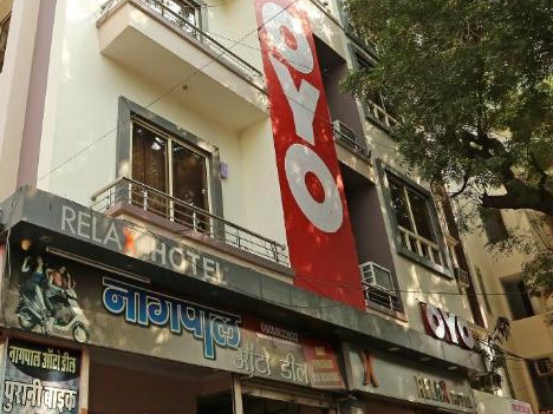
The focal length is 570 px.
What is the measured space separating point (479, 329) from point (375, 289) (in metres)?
5.13

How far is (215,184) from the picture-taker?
1017 cm

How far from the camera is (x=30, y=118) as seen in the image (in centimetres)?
843

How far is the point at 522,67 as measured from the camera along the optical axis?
10.2 meters

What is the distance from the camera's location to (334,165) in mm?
12790

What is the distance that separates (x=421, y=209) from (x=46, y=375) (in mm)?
12005

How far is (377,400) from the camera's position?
11247 mm

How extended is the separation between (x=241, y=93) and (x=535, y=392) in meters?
16.6

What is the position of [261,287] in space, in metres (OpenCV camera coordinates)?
(-0.26, 1.20, 8.61)

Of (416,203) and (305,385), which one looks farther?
(416,203)

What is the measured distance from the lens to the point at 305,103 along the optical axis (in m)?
12.7

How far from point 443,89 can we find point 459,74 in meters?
0.34

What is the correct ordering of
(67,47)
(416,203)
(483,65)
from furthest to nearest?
(416,203)
(483,65)
(67,47)

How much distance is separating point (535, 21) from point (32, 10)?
326 inches

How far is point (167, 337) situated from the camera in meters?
7.30

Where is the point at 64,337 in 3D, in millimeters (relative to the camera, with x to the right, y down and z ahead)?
(-2394, 1481, 6141)

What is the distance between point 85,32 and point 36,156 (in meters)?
2.38

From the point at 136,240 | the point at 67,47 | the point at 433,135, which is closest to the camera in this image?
the point at 136,240

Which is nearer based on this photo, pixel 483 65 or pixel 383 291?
pixel 483 65

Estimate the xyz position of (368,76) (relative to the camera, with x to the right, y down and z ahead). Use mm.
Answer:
(1872, -2811, 12705)

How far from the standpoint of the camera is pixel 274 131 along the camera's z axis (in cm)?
1125

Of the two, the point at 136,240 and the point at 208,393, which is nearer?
the point at 136,240

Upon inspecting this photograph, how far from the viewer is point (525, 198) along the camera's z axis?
11.5m
